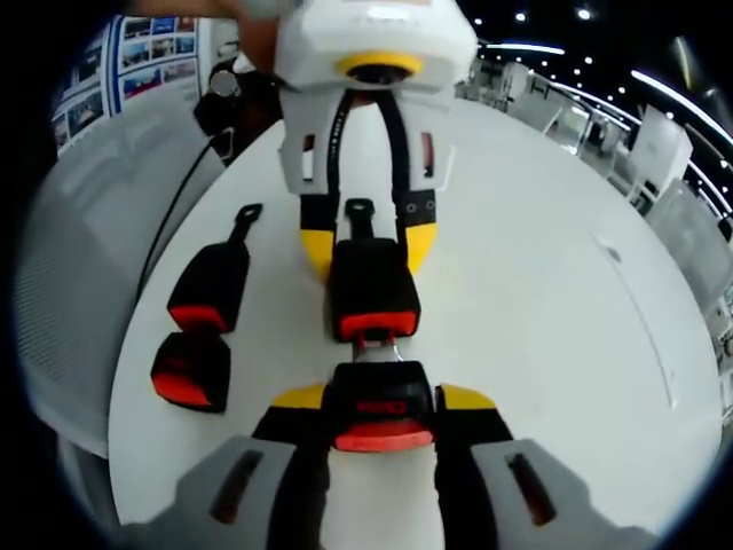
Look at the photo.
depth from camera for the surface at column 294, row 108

3.7 inches

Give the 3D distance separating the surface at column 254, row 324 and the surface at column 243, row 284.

1.3 inches

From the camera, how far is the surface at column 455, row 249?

8.3 inches

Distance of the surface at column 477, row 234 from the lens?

9.0 inches

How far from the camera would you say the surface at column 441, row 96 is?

3.8 inches

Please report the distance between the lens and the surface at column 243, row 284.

6.3 inches

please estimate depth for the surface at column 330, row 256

5.9 inches

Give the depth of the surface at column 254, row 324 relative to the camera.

6.0 inches

